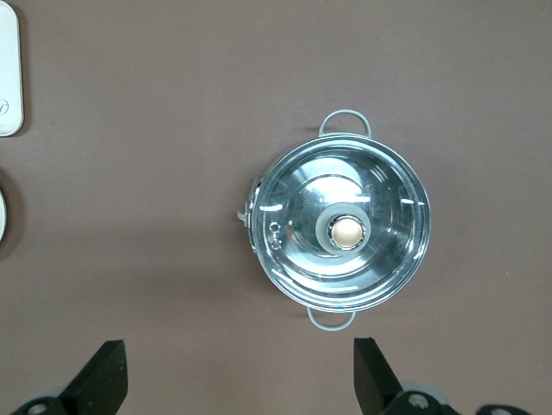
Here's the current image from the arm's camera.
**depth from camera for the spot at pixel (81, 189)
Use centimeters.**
65.2 centimeters

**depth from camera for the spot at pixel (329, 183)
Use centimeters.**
61.0 centimeters

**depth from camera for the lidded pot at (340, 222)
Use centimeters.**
47.3 centimeters

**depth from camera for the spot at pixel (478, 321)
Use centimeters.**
67.1 centimeters

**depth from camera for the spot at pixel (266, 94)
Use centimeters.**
63.6 centimeters

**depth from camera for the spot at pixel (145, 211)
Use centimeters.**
65.6 centimeters

